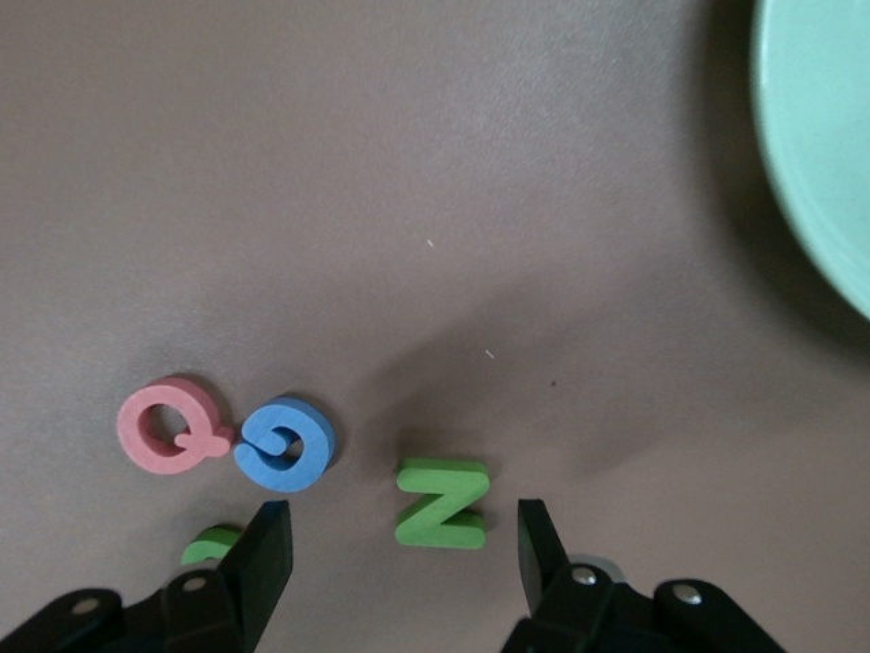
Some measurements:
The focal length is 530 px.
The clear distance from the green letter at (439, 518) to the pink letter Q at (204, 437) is 0.06 m.
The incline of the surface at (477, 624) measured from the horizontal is 0°.
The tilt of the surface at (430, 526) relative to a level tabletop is 3°.
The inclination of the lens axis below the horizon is 79°.
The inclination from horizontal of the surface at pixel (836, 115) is 8°.
